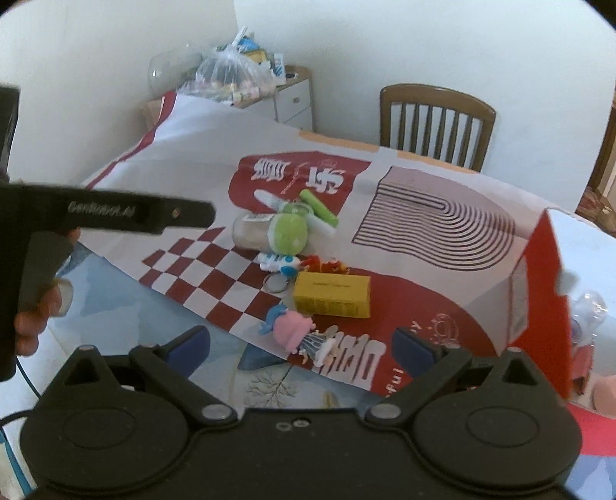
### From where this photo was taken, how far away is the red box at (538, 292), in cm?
The camera is 19.7 centimeters from the red box at (538, 292).

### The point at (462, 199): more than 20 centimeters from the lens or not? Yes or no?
Yes

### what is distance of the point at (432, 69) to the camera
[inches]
It's 31.9 inches away.

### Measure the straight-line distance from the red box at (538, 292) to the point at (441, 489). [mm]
They're about 254 millimeters apart.

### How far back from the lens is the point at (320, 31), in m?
0.883 meters or so.

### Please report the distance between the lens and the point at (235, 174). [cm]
Maybe 49.7 centimeters.

